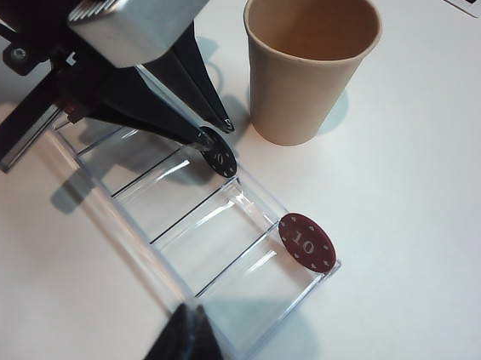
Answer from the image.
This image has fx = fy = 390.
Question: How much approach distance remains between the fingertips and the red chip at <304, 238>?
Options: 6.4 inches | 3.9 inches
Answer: 3.9 inches

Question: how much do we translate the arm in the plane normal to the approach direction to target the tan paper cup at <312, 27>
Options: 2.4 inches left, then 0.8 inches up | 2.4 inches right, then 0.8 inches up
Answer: 2.4 inches right, then 0.8 inches up

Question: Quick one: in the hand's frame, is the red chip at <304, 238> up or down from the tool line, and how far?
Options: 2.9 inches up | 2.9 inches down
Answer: 2.9 inches down

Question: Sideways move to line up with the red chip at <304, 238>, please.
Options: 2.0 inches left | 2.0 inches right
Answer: 2.0 inches right

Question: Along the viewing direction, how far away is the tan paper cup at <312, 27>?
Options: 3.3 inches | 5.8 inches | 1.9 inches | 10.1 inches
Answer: 10.1 inches

